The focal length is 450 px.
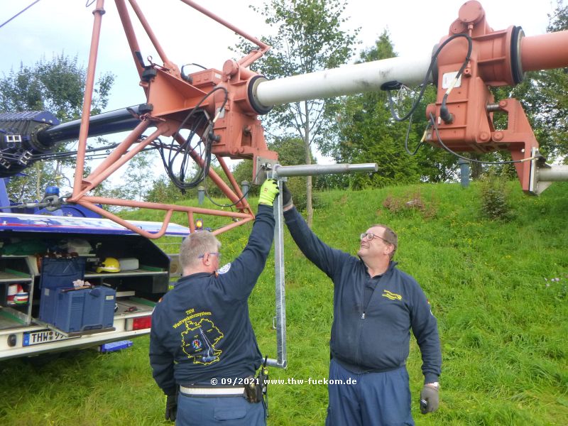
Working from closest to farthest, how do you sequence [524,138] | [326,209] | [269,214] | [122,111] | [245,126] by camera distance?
[524,138] < [269,214] < [245,126] < [122,111] < [326,209]

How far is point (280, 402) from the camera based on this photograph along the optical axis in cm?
452

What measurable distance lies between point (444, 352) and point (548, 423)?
155 cm

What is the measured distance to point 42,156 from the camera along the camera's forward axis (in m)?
5.95

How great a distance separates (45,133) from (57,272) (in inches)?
94.3

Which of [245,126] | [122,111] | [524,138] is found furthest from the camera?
[122,111]

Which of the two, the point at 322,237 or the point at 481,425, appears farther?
the point at 322,237

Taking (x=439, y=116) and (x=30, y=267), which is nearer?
(x=439, y=116)

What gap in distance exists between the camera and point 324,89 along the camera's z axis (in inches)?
111

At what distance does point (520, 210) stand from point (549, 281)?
9.76 feet

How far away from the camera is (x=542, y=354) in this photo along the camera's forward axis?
205 inches

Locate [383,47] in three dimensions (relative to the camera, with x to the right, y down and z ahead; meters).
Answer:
(5.49, -9.09, 24.81)

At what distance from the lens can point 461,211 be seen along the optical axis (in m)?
9.91

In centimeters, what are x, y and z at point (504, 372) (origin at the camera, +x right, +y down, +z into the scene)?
(237, 171, 484)

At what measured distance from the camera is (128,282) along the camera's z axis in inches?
210

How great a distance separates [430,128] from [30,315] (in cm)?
362

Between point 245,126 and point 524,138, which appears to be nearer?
point 524,138

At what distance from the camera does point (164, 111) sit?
11.2 feet

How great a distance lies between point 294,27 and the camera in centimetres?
850

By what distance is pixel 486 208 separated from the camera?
936cm

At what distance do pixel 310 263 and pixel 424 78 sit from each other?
22.7ft

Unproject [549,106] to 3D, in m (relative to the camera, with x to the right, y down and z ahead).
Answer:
(9.71, -3.89, 16.50)

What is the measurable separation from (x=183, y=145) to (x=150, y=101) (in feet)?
1.31
